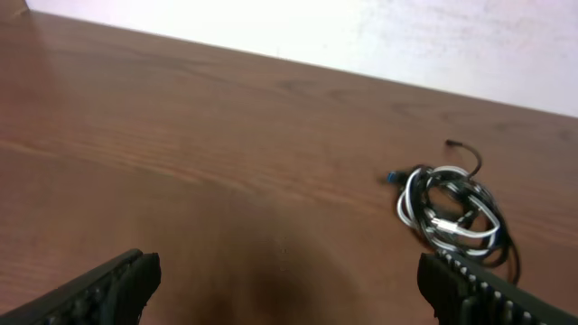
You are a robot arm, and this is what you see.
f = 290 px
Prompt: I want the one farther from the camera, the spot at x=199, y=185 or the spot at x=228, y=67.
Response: the spot at x=228, y=67

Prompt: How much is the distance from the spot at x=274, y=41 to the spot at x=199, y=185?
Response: 361 mm

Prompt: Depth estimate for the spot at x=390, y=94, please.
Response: 553 mm

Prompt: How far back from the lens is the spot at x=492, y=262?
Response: 317 mm

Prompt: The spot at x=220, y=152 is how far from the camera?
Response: 372 mm

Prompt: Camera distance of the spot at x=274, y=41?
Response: 567 mm

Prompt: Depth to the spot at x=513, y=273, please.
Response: 311 mm

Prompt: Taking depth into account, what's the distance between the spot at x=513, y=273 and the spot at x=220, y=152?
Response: 358 mm

